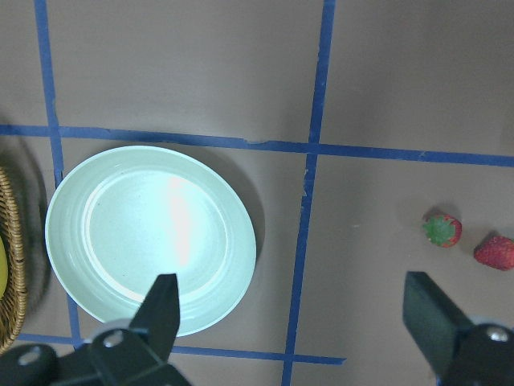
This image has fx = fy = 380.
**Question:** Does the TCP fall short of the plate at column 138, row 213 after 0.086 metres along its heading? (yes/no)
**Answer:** yes

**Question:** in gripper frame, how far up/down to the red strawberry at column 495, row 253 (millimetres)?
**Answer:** 56 millimetres down

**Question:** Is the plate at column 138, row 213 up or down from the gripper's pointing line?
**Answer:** down

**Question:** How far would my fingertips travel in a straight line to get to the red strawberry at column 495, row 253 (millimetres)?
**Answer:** about 277 millimetres

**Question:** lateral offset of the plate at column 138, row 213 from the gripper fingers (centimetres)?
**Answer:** 13.6 centimetres to the left

